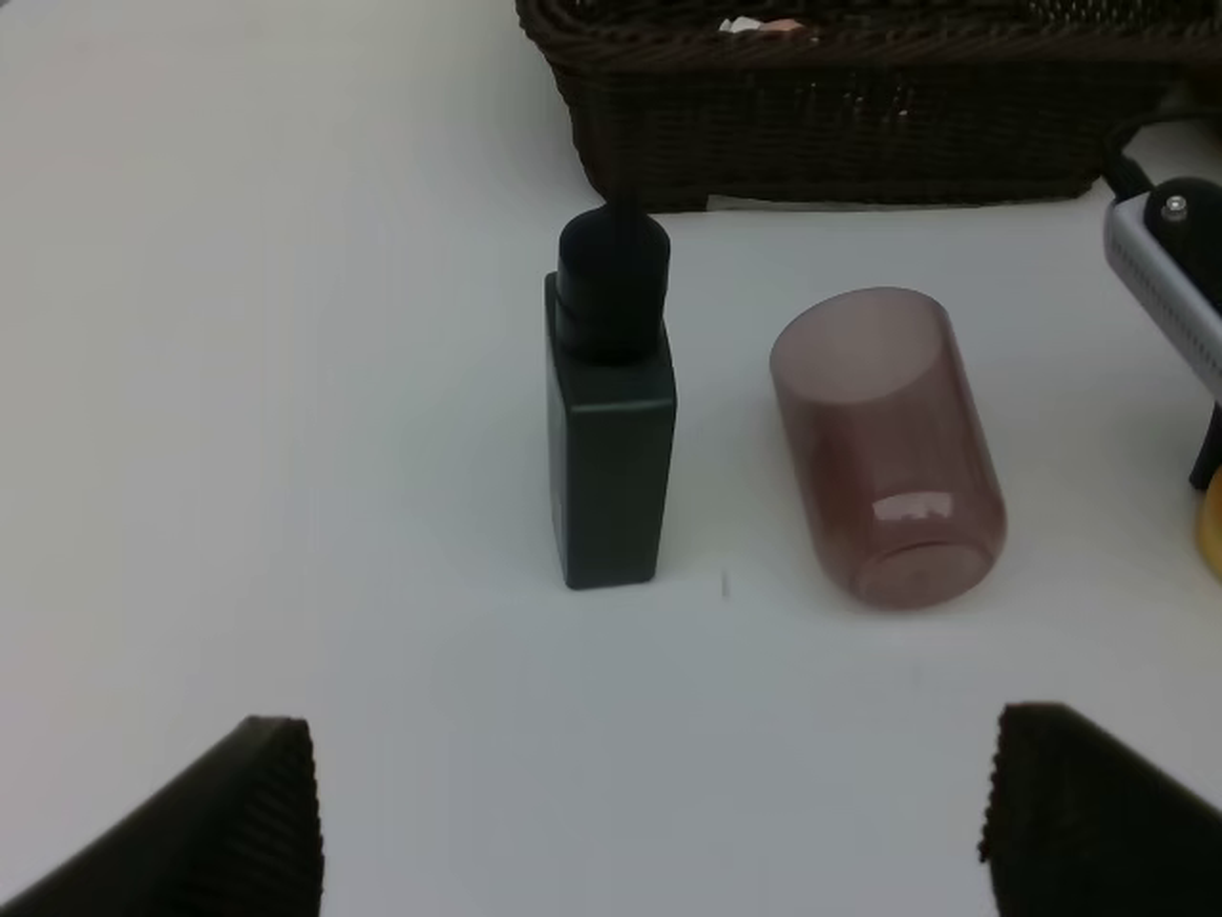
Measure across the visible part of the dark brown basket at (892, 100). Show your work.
True span ≈ 24.4 cm
Opposite edges: (569, 106), (1156, 106)
Span in pixels = 1156 - 569 = 587 px
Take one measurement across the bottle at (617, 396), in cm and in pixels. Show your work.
True span ≈ 3.6 cm
Opposite edges: (549, 399), (675, 395)
Span in pixels = sqrt((675 - 549)^2 + (399 - 395)^2) = 126 px
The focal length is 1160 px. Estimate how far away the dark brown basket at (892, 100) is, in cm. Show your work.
Depth = focal length * true span / span in pixels = 1160 * 24.4 / 587 = 48.2 cm
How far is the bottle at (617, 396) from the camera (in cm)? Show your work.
Depth = focal length * true span / span in pixels = 1160 * 3.6 / 126 = 33.1 cm
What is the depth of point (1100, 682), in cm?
39.7
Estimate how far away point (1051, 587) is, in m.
0.421
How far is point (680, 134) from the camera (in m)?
0.488
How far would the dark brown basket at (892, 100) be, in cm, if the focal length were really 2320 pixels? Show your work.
Depth = focal length * true span / span in pixels = 2320 * 24.4 / 587 = 96.4 cm
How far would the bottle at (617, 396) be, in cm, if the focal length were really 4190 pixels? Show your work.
Depth = focal length * true span / span in pixels = 4190 * 3.6 / 126 = 119.7 cm
